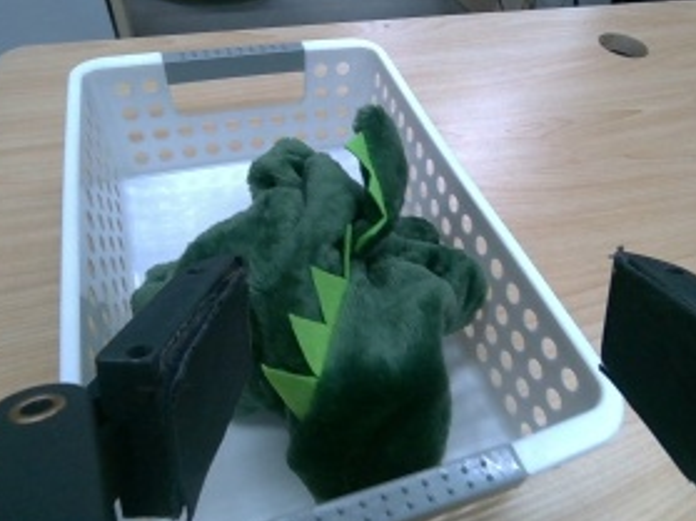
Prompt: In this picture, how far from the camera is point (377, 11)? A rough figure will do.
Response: Roughly 167 centimetres.

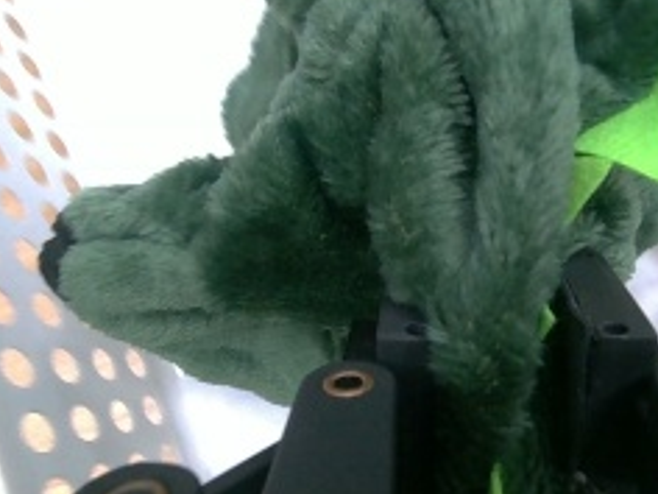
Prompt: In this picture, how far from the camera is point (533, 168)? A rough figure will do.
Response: Roughly 7 centimetres.

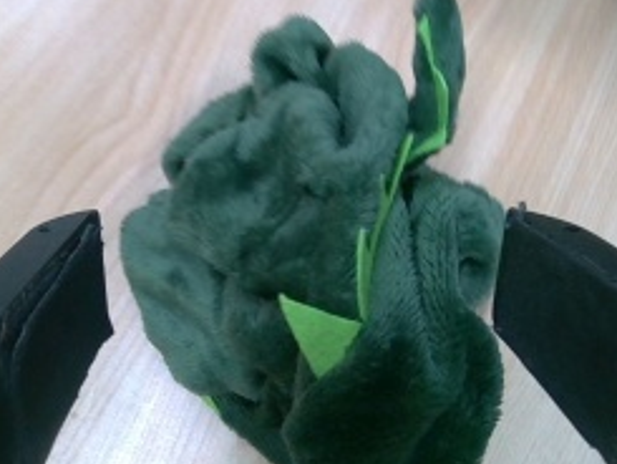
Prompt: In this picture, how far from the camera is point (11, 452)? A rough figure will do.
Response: Roughly 7 centimetres.

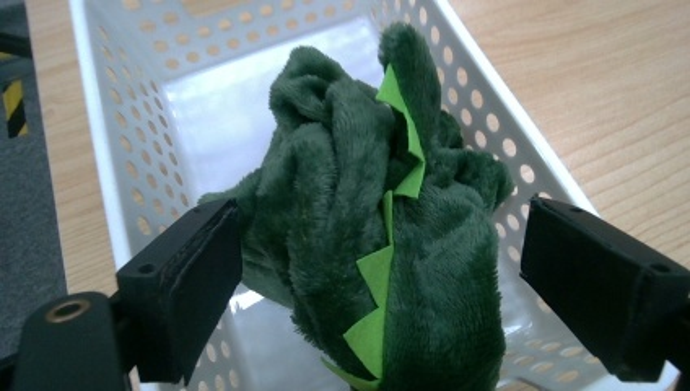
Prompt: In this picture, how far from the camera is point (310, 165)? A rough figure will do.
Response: Roughly 11 centimetres.

